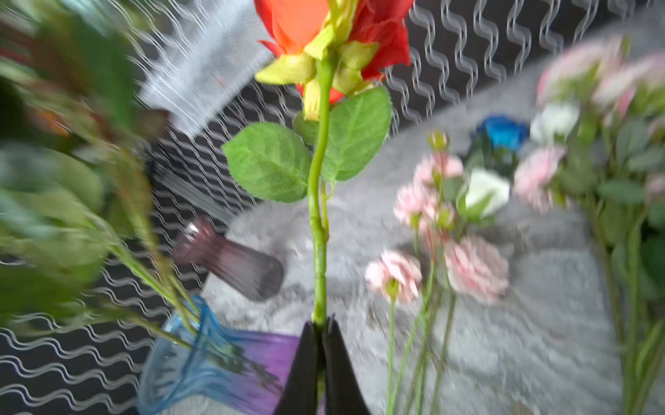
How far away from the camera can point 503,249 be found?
0.961 feet

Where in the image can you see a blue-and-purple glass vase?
(202, 363)

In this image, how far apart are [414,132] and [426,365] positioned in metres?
0.424

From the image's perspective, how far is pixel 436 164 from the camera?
364 mm

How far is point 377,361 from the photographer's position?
0.317m

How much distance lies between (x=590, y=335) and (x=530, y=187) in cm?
14.5

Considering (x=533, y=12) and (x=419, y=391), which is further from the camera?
(x=533, y=12)

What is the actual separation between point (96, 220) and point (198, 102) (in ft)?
1.140

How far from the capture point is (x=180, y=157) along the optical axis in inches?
31.40

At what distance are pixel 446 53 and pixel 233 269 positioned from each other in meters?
0.585

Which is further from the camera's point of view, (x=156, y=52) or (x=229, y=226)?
(x=229, y=226)

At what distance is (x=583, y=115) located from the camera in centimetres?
26.7

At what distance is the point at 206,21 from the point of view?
42.4 cm

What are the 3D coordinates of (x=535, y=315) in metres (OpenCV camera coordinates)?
(0.223, 0.109, 0.243)

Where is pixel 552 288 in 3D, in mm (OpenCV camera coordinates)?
(243, 84, 245)

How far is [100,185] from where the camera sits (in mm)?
219

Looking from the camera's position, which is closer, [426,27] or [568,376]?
[568,376]

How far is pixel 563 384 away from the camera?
0.687ft
